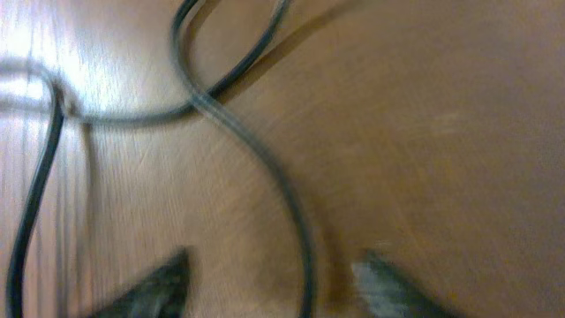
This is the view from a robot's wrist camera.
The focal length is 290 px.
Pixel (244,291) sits 13.0 centimeters from the camera.
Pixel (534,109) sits 14.1 centimeters from the camera.
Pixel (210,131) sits 15.9 centimeters from the camera.
